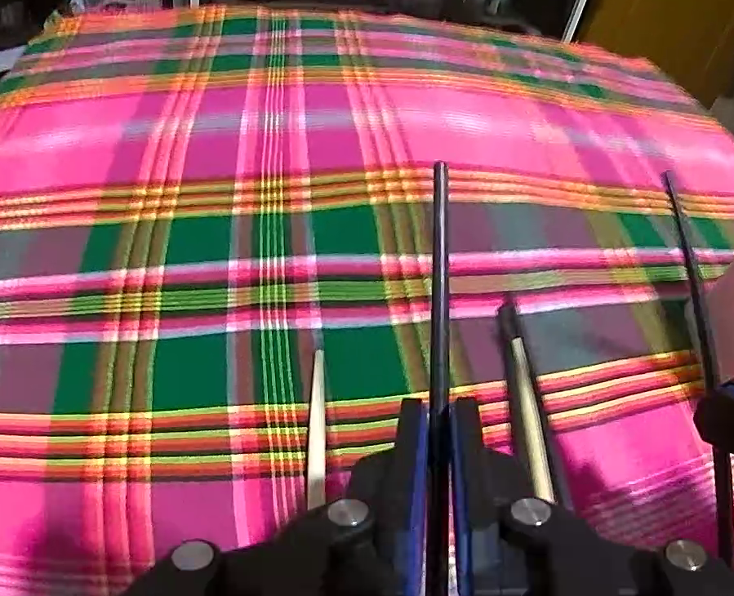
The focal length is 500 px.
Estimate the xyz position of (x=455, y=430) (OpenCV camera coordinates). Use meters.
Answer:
(0.019, 0.029, 0.105)

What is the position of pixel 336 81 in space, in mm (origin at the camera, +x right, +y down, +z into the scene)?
(-27, -166, 363)

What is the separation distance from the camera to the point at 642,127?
401 mm

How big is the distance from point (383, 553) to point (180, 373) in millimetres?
153

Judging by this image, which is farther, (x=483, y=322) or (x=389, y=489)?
(x=483, y=322)

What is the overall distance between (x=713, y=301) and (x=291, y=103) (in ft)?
1.004

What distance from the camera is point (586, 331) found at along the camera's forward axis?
242 mm

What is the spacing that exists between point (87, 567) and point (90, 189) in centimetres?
20.6

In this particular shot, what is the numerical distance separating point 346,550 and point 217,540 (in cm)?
11.4

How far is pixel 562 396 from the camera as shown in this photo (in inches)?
8.56

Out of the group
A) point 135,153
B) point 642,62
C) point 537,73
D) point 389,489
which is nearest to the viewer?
point 389,489

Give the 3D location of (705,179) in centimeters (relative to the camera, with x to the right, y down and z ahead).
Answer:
(29.6, -10.5, 36.2)

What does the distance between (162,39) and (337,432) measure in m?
0.391

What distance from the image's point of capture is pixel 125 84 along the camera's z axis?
0.336 meters

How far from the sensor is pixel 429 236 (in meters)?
0.266

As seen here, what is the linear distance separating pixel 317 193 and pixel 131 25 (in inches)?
12.87

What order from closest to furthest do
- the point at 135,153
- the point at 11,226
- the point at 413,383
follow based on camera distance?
the point at 413,383 < the point at 11,226 < the point at 135,153

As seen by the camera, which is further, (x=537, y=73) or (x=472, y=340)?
(x=537, y=73)

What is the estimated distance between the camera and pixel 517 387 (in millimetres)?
217

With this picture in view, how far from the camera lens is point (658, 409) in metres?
0.216

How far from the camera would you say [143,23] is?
413 mm

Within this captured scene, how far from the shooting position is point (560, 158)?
33.4 centimetres

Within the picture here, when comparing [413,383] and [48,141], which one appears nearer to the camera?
[413,383]
